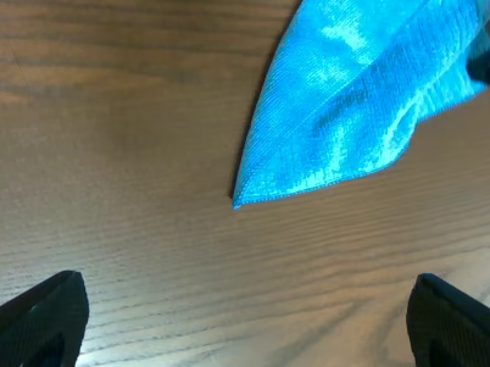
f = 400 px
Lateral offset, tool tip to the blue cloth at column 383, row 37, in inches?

4.1 inches right

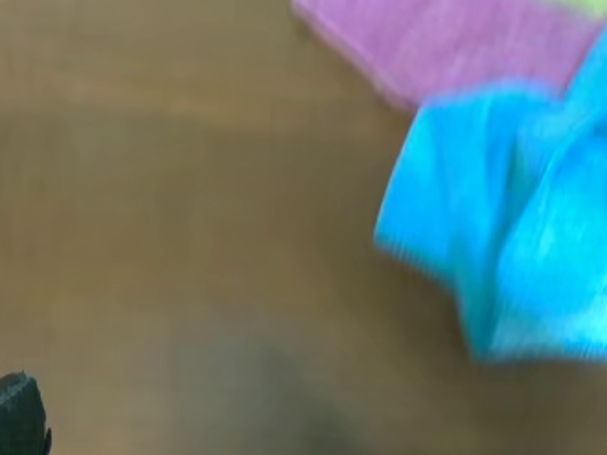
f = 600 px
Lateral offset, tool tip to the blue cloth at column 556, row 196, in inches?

3.6 inches right

